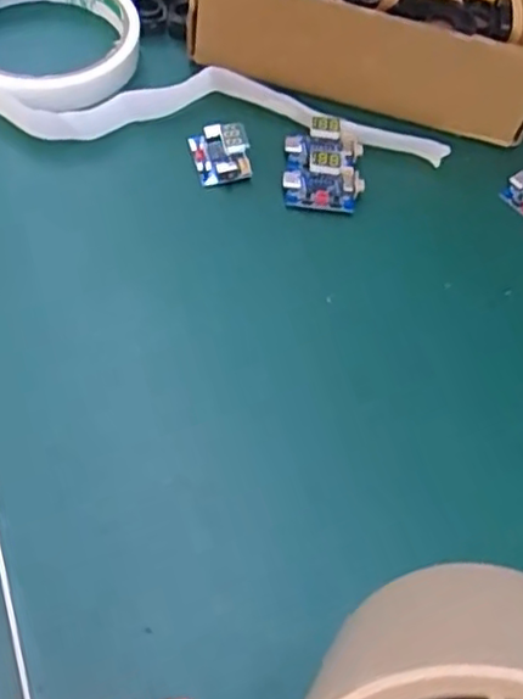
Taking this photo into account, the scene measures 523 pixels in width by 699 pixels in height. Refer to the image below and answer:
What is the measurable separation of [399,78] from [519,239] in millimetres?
88

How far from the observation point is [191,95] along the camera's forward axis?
1.097ft

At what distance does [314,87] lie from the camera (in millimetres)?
343

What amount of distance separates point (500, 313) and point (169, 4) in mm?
221

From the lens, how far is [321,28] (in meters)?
0.316

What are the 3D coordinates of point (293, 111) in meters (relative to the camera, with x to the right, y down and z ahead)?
(0.015, -0.109, 0.341)

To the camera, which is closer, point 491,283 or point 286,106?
point 491,283

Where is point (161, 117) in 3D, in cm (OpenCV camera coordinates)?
(-4.5, -10.5, 33.5)

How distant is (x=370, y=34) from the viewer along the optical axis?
0.313 metres

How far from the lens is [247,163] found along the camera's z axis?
0.318m

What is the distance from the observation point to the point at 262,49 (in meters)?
0.334

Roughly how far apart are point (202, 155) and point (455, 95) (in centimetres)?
11.7

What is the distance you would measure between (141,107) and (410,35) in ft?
0.392

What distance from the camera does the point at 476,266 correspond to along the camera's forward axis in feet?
1.021

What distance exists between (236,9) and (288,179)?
81mm

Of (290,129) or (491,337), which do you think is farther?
(290,129)

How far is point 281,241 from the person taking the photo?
1.018 feet

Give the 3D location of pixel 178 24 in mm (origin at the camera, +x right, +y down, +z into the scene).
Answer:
(-41, -158, 359)

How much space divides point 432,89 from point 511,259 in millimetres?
85

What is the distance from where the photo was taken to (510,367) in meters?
0.287
